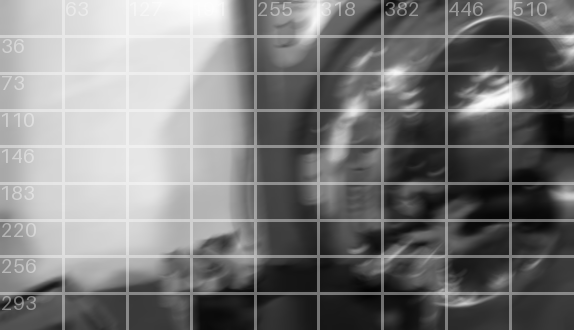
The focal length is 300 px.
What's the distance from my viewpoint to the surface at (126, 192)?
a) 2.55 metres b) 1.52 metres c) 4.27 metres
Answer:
b)
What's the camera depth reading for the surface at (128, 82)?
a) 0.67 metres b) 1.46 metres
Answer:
b)
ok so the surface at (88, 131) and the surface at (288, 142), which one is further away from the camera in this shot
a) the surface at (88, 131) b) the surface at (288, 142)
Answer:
a)
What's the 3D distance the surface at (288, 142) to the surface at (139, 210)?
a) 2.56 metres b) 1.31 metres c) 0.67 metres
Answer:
b)
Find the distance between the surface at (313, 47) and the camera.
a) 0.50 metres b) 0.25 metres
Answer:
a)
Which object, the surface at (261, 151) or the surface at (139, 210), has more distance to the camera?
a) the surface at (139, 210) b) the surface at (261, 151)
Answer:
a)
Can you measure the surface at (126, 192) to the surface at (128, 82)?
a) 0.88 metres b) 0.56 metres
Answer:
b)
